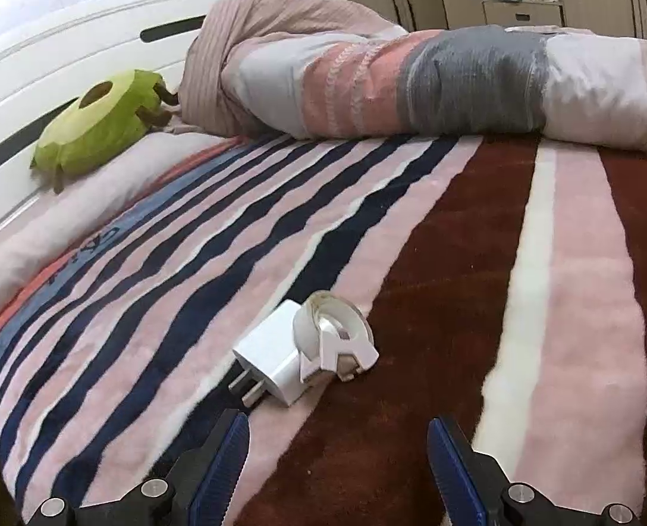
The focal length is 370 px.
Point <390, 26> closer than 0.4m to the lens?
nope
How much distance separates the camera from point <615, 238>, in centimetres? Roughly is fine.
19
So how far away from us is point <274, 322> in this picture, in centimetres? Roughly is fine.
19
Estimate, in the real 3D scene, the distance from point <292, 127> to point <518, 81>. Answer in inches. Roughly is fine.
14
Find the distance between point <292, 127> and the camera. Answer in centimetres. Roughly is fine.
58
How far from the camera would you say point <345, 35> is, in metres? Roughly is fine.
0.66
